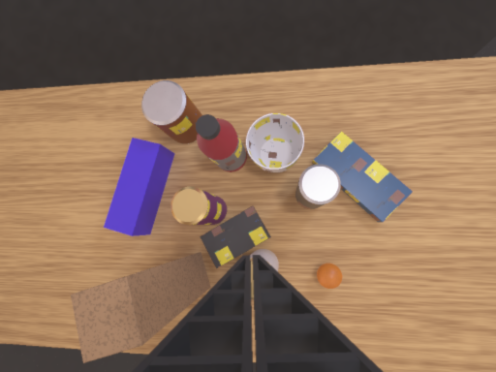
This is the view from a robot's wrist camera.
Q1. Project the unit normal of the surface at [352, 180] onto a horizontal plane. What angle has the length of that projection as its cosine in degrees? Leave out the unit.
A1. 90

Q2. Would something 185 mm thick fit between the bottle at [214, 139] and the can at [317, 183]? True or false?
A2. false

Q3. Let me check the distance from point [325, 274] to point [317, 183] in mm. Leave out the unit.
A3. 163

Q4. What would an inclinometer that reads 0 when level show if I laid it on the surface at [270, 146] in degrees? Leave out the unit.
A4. 1

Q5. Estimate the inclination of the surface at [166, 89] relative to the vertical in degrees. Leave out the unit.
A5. 90

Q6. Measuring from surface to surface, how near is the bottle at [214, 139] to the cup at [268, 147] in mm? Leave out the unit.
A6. 9

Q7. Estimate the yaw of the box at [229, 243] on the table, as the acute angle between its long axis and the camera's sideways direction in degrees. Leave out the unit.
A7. 30

